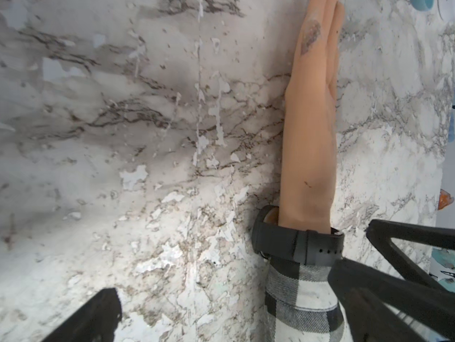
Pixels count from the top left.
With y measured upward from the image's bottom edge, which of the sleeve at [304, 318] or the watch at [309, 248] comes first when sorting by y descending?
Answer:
the watch
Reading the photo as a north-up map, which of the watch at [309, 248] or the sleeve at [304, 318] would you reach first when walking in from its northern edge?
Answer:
the watch
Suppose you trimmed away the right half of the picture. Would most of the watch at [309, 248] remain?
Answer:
no
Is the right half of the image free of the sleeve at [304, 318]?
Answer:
no
